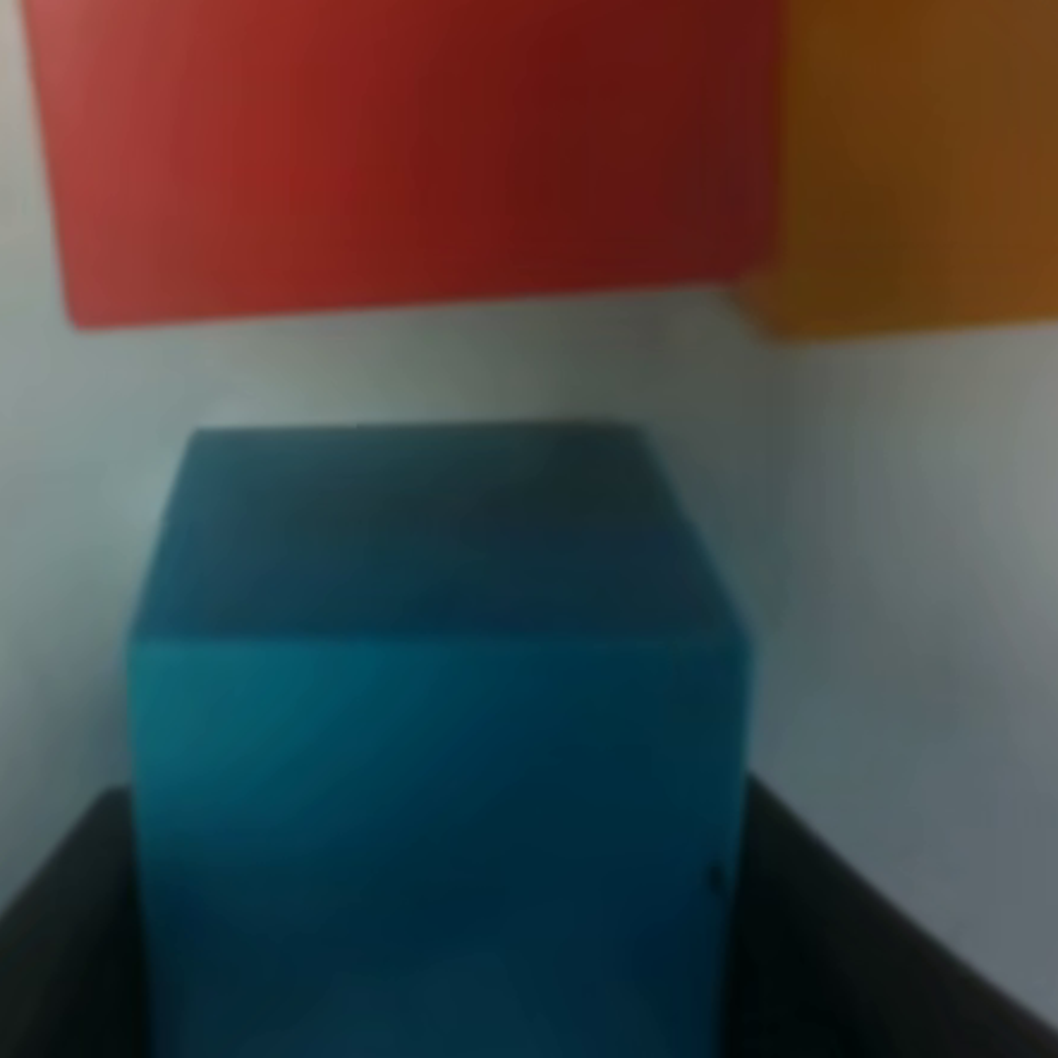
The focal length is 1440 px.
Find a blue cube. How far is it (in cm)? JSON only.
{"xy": [436, 726], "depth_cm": 9.2}
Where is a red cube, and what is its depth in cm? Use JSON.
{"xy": [391, 111], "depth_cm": 8.7}
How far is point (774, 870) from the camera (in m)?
0.097
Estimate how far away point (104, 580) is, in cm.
12.6
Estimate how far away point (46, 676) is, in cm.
12.9
